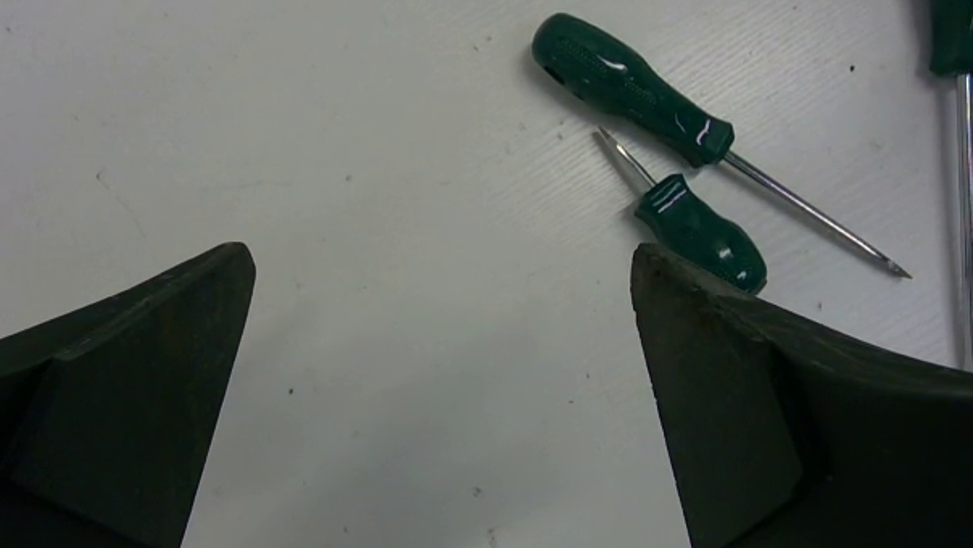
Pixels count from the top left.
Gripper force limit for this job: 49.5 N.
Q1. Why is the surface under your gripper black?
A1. The surface isn't black; it is a whitish colour with small specks and marks.

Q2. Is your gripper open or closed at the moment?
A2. It is open.

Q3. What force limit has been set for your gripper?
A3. 49.5 N

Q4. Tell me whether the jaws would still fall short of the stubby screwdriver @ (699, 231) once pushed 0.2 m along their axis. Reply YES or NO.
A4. NO

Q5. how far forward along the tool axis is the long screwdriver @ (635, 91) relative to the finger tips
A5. 0.119 m

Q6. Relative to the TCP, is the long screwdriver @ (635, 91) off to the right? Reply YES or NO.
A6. YES

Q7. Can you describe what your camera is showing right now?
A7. My two dark gripper fingers are over a white, slightly marked surface, with green-handled screwdrivers lying towards the right side of the view.

